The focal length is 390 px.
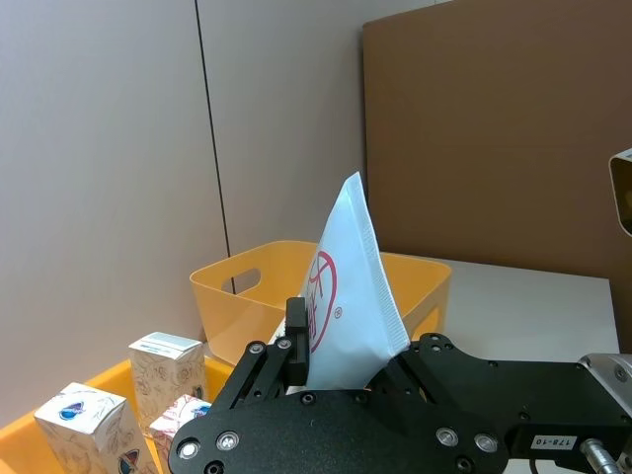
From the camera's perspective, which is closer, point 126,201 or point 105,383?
point 105,383

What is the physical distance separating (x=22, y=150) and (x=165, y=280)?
217 millimetres

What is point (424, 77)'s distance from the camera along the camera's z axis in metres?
0.78

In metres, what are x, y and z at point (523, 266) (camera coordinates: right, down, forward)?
(0.414, 0.054, 0.766)

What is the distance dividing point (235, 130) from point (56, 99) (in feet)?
0.81

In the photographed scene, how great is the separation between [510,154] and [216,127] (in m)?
0.54

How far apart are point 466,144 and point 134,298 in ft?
2.13

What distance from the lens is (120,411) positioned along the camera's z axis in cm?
28.4

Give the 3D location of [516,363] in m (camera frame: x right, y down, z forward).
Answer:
(0.112, 0.069, 0.213)

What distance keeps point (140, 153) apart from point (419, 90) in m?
0.57

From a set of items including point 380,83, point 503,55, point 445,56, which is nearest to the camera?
point 503,55

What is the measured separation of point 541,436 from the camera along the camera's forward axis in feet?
0.60

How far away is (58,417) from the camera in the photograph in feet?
0.91

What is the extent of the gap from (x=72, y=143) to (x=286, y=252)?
34.0 cm

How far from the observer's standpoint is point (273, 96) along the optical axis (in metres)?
0.64

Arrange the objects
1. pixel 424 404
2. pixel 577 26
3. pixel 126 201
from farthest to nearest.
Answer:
pixel 577 26
pixel 126 201
pixel 424 404

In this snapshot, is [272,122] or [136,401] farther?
[272,122]

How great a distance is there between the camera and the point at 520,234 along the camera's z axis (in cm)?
75.2

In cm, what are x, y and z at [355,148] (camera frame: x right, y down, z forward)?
(9.4, -20.8, 89.4)

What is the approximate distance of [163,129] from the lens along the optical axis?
48.3cm

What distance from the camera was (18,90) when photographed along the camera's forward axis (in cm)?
35.4

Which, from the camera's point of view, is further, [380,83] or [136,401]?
[380,83]

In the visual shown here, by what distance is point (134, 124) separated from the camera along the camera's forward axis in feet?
1.48
